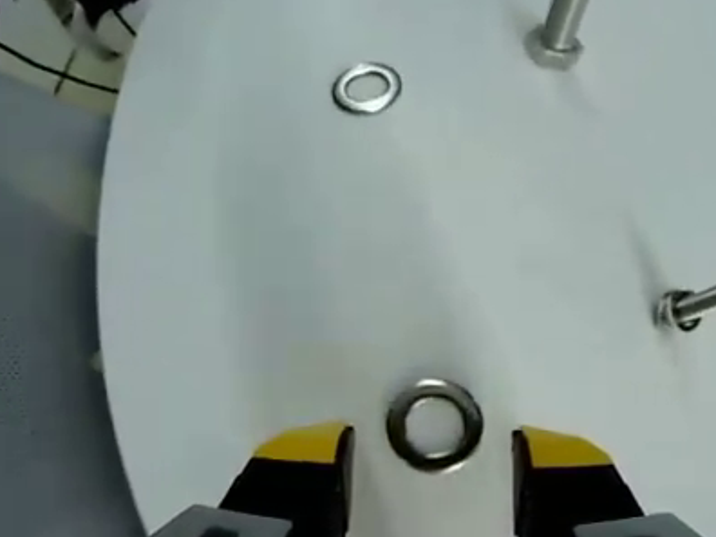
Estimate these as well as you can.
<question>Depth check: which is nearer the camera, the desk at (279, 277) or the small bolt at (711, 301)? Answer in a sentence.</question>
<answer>That's the small bolt.</answer>
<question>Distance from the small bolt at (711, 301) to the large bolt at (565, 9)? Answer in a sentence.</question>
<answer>It comes to 152 mm.</answer>
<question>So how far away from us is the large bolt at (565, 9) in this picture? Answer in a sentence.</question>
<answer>I'd say 138 mm.</answer>
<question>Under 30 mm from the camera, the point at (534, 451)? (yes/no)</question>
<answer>No</answer>
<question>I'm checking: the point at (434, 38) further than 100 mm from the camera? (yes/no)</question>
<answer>Yes</answer>
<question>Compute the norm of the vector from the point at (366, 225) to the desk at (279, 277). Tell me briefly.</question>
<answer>Around 43 mm.</answer>
